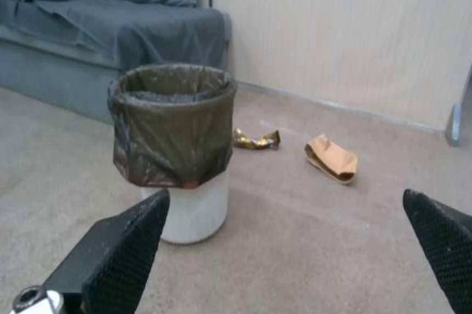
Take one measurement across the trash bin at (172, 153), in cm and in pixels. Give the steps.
Actual size ≈ 20.3 cm
Edge pixels: (114, 149), (230, 157)
Size in the image = sqrt((230 - 114)^2 + (157 - 149)^2) = 116 px
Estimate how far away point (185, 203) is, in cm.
50.8
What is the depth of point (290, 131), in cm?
114.1
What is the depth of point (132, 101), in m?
0.415
